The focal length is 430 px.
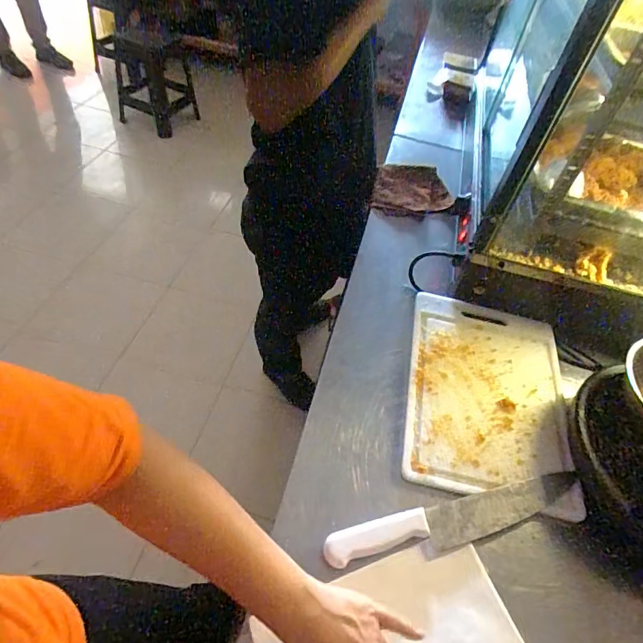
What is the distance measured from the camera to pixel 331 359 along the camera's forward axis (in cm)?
70.1

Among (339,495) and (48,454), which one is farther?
(339,495)

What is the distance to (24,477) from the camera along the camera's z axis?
258 millimetres

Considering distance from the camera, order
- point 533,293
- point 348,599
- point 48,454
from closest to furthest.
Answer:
point 48,454
point 348,599
point 533,293

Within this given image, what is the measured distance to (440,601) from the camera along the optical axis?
486 mm

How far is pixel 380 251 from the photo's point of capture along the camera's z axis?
0.86 meters

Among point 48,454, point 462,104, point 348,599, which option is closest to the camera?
point 48,454

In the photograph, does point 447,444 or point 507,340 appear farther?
point 507,340

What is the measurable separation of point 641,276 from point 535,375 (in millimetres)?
221

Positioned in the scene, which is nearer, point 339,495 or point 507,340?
point 339,495

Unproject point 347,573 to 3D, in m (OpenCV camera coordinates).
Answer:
(0.029, 0.282, 0.486)

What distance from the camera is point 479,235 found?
715 mm

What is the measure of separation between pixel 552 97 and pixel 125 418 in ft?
1.93

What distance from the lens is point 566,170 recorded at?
0.59 metres

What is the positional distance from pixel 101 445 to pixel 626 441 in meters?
0.64

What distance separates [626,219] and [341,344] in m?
0.45

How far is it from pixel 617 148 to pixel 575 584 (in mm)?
692

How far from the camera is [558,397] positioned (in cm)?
67.3

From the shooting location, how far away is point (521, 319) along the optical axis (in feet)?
2.49

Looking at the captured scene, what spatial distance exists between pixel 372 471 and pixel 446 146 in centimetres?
89.1

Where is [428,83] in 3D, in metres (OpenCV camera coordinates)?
(0.323, -0.720, 1.314)

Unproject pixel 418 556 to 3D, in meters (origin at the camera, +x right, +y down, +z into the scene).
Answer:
(0.115, 0.278, 0.513)

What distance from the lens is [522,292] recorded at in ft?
2.38
